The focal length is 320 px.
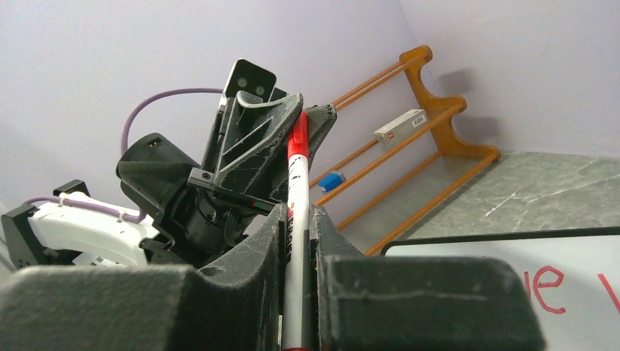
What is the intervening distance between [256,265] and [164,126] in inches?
27.15

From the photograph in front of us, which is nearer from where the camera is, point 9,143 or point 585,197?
point 585,197

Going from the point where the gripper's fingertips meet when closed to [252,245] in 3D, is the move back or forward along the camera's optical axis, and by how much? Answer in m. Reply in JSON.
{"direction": "back", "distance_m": 0.051}

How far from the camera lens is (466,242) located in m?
0.281

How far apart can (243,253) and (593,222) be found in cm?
56.9

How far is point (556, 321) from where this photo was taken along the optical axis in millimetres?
235

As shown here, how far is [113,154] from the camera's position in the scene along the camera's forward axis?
65.4cm

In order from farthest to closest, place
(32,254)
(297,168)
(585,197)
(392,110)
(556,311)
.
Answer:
(392,110) > (585,197) > (32,254) > (556,311) > (297,168)

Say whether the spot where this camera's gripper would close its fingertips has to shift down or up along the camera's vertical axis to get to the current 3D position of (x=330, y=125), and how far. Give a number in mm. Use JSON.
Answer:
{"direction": "up", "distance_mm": 46}

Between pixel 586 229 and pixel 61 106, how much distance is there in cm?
81.7

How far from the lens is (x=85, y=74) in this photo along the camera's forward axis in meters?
0.621

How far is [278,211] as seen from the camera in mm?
135

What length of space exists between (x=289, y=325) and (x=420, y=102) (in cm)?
80.4

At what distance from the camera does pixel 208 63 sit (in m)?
0.685

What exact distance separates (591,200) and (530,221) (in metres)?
0.092

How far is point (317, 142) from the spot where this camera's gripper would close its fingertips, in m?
0.050

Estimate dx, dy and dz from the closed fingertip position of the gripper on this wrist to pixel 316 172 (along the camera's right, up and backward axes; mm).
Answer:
(8, 23, -632)

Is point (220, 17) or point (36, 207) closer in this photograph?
point (36, 207)

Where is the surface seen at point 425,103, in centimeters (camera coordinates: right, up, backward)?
(27.9, 17.9, -80.3)

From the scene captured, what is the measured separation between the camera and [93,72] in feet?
2.050

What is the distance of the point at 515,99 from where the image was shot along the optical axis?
673mm

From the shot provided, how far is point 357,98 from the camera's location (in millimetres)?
777

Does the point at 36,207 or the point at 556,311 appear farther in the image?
the point at 36,207

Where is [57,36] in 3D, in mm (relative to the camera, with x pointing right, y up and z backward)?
(-493, 263, -599)

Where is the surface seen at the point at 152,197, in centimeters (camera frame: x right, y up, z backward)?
(-14.8, -2.2, -28.6)

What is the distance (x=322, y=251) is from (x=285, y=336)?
2.8 centimetres

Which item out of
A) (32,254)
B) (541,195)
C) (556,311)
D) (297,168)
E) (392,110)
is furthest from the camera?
(392,110)
